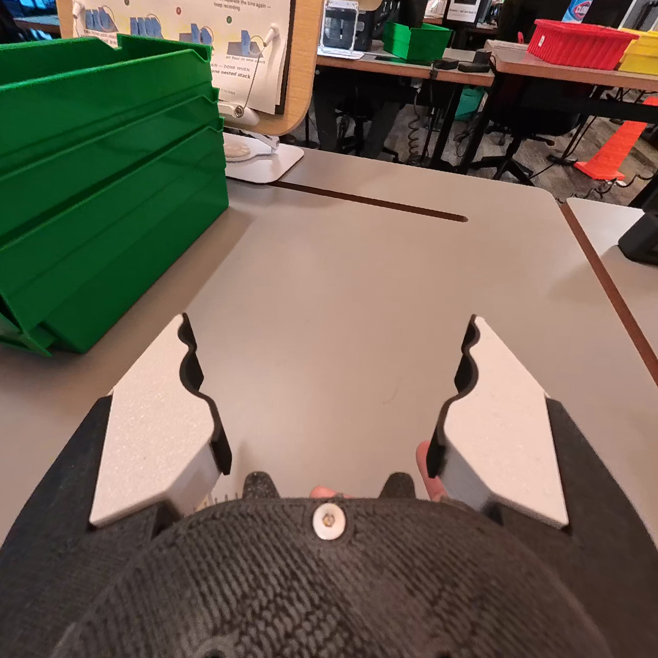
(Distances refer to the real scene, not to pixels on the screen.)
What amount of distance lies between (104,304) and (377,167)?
0.484 m

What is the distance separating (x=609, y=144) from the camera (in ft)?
7.479

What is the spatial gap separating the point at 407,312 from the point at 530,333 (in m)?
0.123

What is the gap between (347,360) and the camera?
0.245 m

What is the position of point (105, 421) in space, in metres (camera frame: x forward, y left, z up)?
(0.072, 0.058, -0.024)

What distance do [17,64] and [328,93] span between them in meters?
1.754

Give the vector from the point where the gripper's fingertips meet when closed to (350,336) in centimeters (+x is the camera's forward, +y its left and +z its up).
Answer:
(10.9, -2.1, -2.2)

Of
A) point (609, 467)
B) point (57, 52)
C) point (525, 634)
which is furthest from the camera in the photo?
point (57, 52)

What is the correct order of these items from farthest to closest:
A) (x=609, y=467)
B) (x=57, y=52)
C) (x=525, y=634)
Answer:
(x=57, y=52) > (x=609, y=467) > (x=525, y=634)

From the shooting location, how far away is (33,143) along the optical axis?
0.509 feet

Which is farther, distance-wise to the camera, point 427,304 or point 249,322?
point 427,304

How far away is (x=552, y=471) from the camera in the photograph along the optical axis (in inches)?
2.43

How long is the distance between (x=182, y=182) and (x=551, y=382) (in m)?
0.399

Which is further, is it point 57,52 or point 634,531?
point 57,52

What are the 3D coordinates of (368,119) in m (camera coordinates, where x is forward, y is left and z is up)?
(1.688, -0.240, 1.284)

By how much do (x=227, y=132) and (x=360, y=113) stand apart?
143.2 centimetres

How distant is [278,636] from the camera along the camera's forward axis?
0.038 m

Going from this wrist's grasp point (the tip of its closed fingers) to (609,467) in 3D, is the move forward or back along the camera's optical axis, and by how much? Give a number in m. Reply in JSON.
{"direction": "forward", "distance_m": 0.049}

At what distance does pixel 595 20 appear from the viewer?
5.207 ft

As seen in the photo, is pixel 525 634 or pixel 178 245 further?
pixel 178 245

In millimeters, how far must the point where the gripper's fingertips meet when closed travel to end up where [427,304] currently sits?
179

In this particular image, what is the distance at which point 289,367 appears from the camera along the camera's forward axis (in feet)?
0.778

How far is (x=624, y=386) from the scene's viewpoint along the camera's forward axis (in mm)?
246

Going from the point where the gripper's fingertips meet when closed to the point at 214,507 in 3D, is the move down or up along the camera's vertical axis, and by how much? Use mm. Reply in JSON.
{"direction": "down", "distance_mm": 48}

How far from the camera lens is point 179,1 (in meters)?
0.318

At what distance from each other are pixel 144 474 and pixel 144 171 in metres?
0.264

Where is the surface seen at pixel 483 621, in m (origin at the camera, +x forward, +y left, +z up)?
(0.039, -0.022, -0.042)
